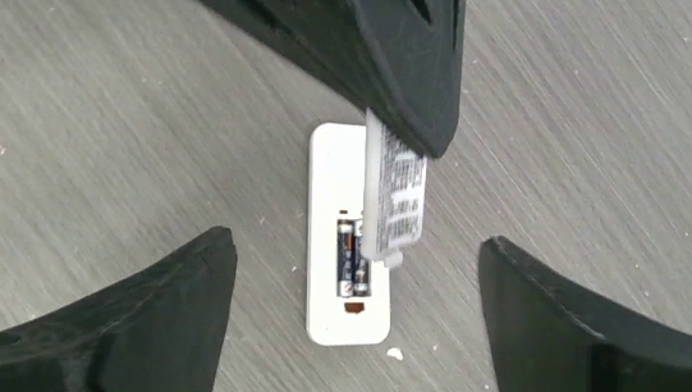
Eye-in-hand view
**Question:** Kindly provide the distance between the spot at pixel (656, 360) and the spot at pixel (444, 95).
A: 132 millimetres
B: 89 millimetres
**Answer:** B

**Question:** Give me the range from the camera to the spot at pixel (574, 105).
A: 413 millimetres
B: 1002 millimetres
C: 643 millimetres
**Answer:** A

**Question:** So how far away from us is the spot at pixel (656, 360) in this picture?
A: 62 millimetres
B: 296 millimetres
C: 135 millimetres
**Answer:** A

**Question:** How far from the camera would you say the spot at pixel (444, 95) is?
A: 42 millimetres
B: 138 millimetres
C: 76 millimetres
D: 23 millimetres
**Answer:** B

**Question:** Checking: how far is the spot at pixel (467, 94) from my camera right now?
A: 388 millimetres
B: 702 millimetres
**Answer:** A

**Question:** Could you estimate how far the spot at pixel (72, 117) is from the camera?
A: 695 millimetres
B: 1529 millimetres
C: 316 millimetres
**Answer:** C

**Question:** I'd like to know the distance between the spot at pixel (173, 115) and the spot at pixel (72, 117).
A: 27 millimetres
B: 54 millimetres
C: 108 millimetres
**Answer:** B

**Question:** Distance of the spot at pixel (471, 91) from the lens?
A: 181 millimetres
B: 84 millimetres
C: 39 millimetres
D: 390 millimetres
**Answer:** D

